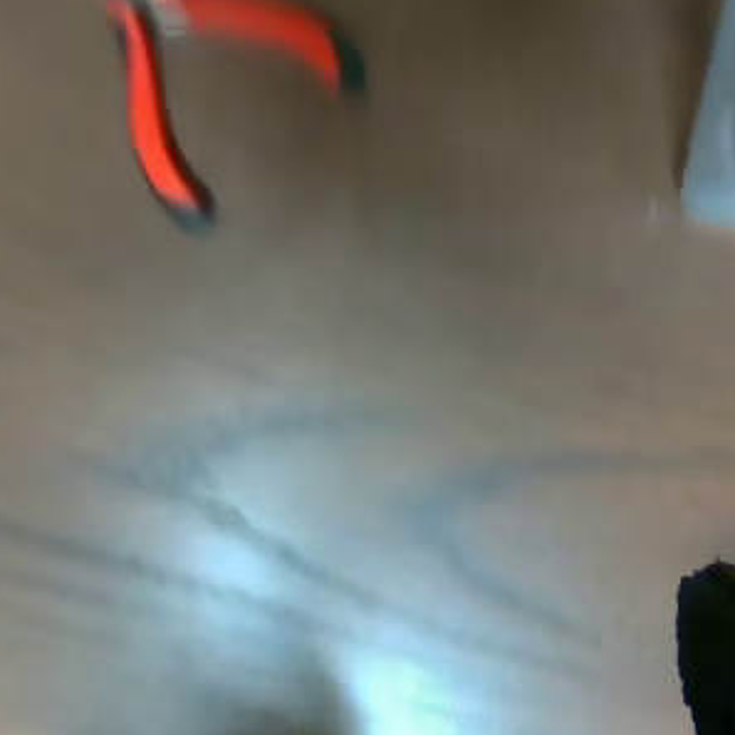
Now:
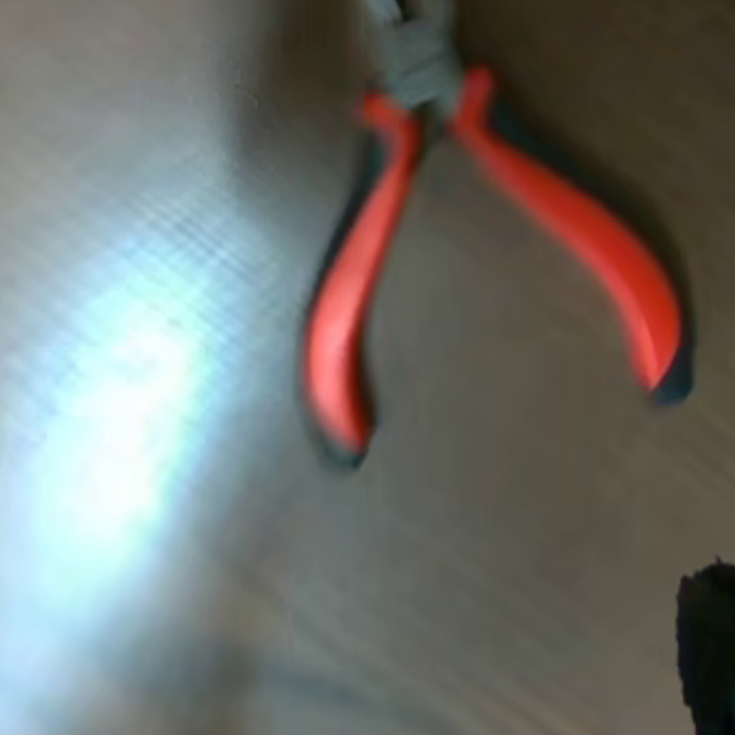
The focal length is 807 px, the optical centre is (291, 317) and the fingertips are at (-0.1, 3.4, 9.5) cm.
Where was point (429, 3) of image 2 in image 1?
out of view
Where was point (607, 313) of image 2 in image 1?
[292, 63]
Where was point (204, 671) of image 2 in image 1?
[200, 452]
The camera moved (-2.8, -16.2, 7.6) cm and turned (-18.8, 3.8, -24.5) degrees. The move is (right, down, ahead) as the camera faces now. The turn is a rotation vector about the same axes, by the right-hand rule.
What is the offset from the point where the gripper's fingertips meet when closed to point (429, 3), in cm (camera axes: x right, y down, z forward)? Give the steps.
Match in image 1: out of view, so can't triangulate
Depth: about 15.4 cm
Right of the camera = (x - centre x) * depth / focal length = (429 - 291) * 15.4 / 807 = 2.6 cm
Down from the camera = (y - centre y) * depth / focal length = (3 - 317) * 15.4 / 807 = -6.0 cm
From the fingertips = (right, down, depth) - fingertips = (2.6, -6.0, 15.4) - (-0.1, 3.4, 9.5) = (2.7, -9.4, 5.9) cm
If I closed now, would that point be between the fingertips? no
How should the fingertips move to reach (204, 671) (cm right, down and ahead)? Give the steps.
Match in image 1: (200, 452)
Lens distortion: small
With the camera's turn undone = (200, 452) rotated by (18.8, -3.8, 24.5) degrees = (154, 130)
Shift in y = 130 - 671 = -541 px
Pixels from centre = 130 - 317 = -187 px
Depth = (focal length * move down - pixels from centre * move ahead) / shift = (807 * (-16.2) - (-187) * 7.6) / (-541) = (-13073.4 - (-1421.2)) / (-541) = -11652.2 / (-541) = 21.5 cm
Right of the camera = (x - centre x) * depth / focal length = (204 - 291) * 21.5 / 807 = -2.3 cm
Down from the camera = (y - centre y) * depth / focal length = (671 - 317) * 21.5 / 807 = 9.4 cm
From the fingertips = (right, down, depth) - fingertips = (-2.3, 9.4, 21.5) - (-0.1, 3.4, 9.5) = (-2.2, 6.0, 12.0) cm
If I closed now, would that point be between the fingertips? no
